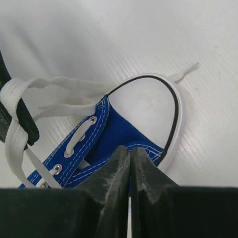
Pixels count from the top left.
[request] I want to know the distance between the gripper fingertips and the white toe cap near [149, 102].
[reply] approximately 95mm
